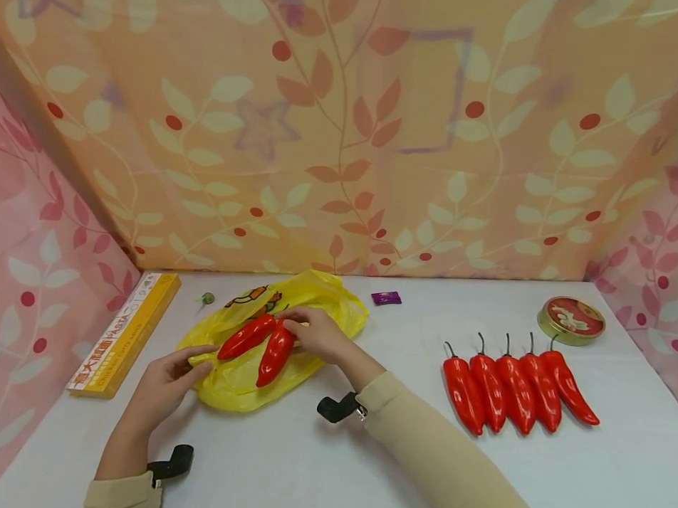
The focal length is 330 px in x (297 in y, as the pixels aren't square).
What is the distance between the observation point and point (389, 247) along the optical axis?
68.8cm

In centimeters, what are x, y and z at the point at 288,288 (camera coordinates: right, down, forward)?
(-10.7, 8.0, 69.3)

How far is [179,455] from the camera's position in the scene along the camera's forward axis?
0.46 meters

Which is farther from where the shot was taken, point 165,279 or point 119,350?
point 165,279

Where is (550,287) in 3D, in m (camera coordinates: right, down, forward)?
(0.458, 0.080, 0.740)

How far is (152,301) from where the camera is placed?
2.171 ft

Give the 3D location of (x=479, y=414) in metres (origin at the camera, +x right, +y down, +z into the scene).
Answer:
(0.210, 0.267, 0.507)

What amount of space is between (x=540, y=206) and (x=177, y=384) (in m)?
0.66

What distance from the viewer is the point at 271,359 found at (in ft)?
1.71

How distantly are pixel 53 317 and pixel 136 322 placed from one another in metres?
0.13

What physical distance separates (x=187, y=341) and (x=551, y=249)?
715mm

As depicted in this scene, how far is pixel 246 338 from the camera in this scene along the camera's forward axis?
0.60 metres

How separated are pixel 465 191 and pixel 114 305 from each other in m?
0.72

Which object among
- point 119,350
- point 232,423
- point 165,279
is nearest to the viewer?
point 232,423

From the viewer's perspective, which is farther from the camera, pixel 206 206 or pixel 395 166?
pixel 206 206

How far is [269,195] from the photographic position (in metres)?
0.58

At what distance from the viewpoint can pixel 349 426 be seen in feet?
1.68

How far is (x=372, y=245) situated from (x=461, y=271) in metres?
0.22

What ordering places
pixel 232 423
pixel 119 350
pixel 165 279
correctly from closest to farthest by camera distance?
pixel 232 423 → pixel 119 350 → pixel 165 279

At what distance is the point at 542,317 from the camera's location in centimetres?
65.4

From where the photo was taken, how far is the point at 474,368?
56.2 cm

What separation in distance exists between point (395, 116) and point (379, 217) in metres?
0.20

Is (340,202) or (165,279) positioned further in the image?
(165,279)
